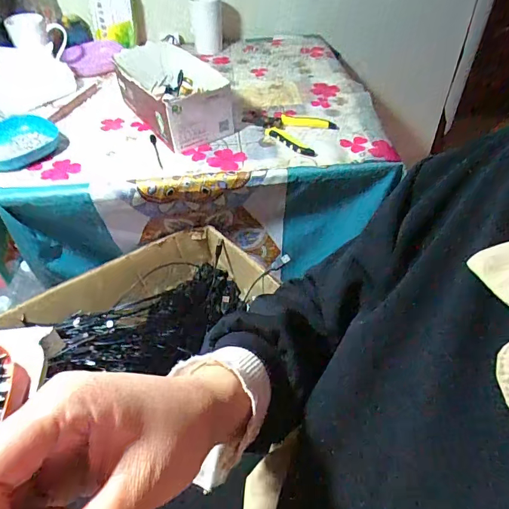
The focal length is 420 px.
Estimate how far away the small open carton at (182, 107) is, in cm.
80.7
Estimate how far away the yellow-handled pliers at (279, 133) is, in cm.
77.8
